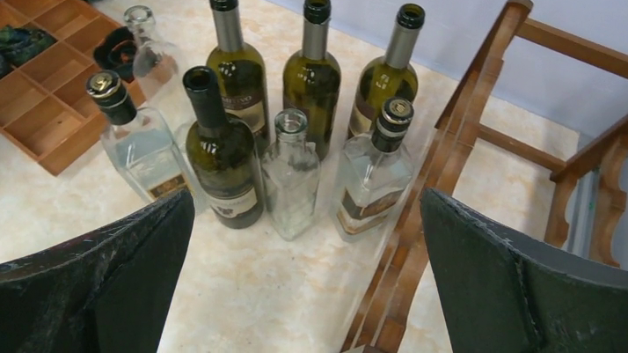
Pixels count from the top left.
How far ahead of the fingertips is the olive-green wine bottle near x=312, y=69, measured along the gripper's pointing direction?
It's 10.7 inches.
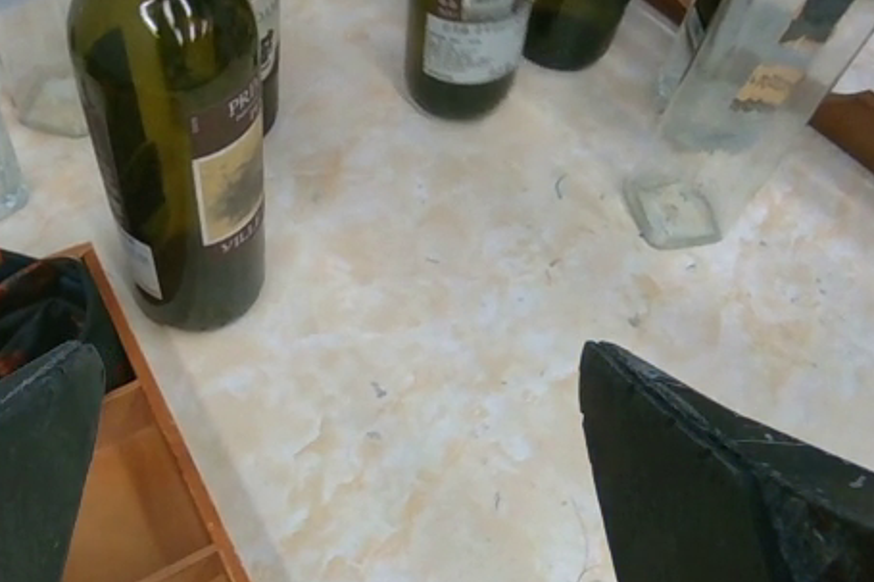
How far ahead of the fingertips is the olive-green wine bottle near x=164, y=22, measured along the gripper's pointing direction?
It's 6.8 inches.
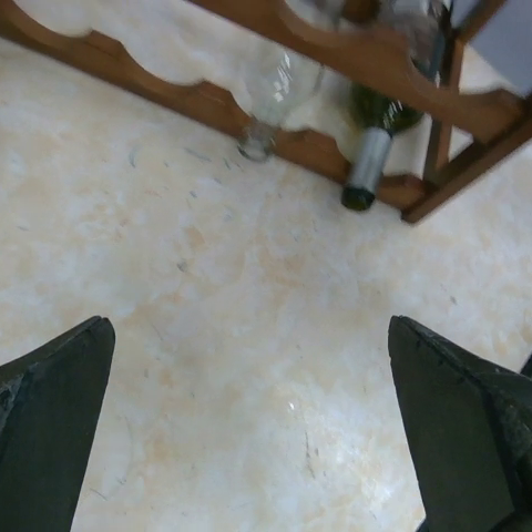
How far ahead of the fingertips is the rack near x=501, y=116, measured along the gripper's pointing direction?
It's 8.1 inches.
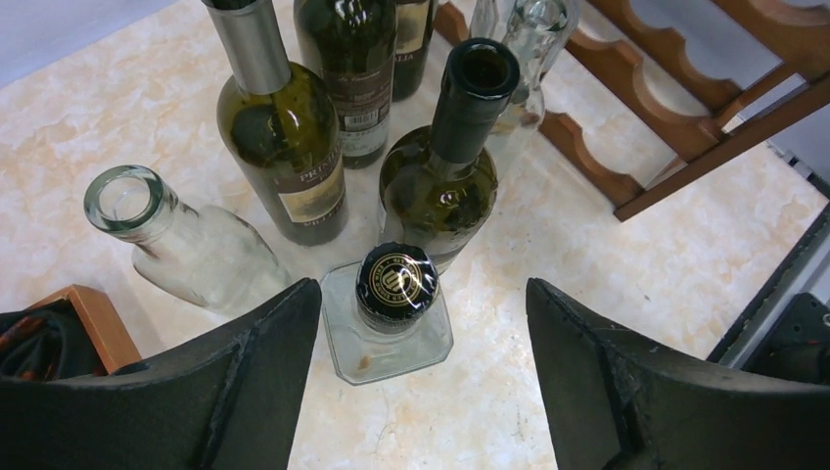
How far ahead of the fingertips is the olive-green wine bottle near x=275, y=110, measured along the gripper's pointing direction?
It's 4.8 inches.
